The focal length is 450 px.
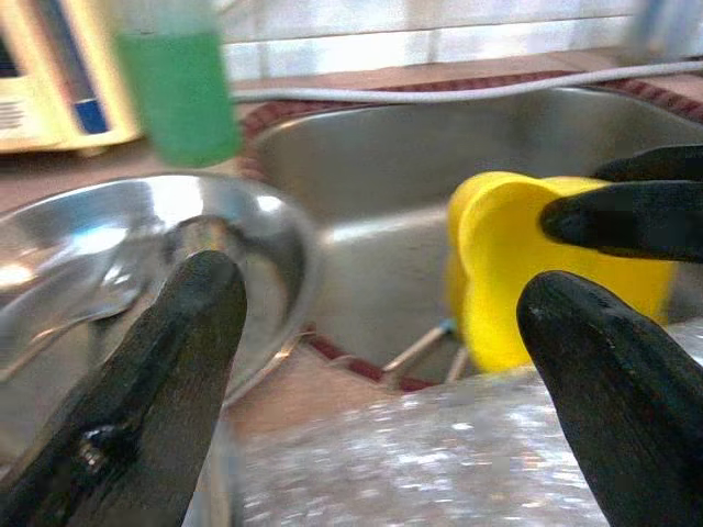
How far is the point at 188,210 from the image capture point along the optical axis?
0.221 m

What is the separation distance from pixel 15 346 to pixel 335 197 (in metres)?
0.318

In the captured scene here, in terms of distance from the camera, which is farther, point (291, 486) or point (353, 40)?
point (353, 40)

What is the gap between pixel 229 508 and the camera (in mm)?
116

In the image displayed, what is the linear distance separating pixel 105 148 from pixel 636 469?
0.341 metres

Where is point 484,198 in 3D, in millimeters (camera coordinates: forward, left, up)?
(180, -53, 27)

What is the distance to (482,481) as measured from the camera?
12.0 cm

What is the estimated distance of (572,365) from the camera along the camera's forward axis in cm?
8.1

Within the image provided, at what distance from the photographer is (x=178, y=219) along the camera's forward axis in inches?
8.68

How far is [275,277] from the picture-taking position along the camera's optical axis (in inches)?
7.75

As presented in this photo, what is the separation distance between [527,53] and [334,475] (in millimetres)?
552

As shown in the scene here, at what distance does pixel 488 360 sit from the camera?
192 millimetres

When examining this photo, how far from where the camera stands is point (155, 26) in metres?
0.244

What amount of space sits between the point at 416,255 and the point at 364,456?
356 mm

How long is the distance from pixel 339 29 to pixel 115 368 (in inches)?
18.13

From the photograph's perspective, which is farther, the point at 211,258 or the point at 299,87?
the point at 299,87

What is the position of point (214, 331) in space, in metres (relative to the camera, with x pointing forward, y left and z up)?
(0.084, 0.026, -0.013)

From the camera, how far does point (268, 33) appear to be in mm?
430

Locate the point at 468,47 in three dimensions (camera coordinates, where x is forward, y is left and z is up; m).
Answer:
(0.500, -0.130, 0.247)

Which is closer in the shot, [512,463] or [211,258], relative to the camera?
[211,258]

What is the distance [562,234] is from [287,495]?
146 millimetres

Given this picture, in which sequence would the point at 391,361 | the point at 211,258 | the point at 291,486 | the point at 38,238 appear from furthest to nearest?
the point at 391,361
the point at 38,238
the point at 291,486
the point at 211,258

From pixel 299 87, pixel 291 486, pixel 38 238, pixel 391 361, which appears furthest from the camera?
pixel 299 87
